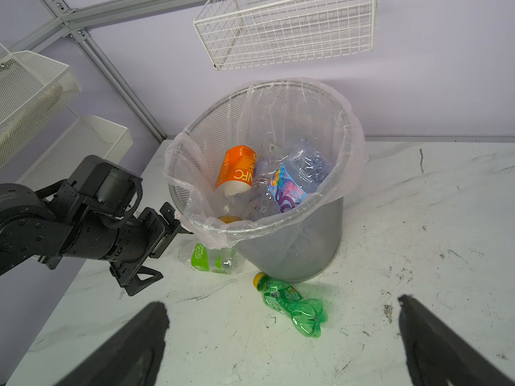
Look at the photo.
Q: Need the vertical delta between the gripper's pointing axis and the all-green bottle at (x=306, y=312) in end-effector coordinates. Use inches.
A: 10.8 inches down
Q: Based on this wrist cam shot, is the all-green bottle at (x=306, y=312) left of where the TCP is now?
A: no
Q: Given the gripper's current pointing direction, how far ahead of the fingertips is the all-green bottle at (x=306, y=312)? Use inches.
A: 7.5 inches
